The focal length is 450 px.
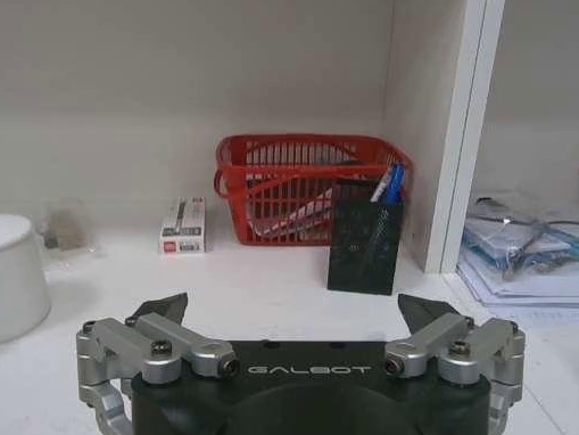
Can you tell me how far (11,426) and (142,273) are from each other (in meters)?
0.220

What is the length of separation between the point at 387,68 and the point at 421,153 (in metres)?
0.195

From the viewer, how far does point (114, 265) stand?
1.752 ft

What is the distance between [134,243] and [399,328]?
1.164 ft

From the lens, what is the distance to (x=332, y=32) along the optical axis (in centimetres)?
64.6

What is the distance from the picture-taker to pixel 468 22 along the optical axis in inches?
17.01

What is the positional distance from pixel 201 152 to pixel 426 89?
0.349 meters

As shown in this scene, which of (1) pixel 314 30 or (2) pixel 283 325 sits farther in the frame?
(1) pixel 314 30

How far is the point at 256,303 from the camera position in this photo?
1.555ft

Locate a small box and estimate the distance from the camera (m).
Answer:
[183, 224], 0.594 m

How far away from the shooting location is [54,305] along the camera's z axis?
45.5 cm

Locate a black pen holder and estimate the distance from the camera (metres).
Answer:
(365, 244), 0.474 metres

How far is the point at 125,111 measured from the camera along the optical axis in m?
0.665

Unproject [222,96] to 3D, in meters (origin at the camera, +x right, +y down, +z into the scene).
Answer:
(-0.102, -0.185, 0.669)

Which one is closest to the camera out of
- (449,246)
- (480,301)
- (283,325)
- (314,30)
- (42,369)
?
(42,369)

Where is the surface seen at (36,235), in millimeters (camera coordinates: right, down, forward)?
(-337, 24, 580)

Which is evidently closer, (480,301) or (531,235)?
(480,301)

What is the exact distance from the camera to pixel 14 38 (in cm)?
61.1

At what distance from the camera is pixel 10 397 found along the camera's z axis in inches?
13.49
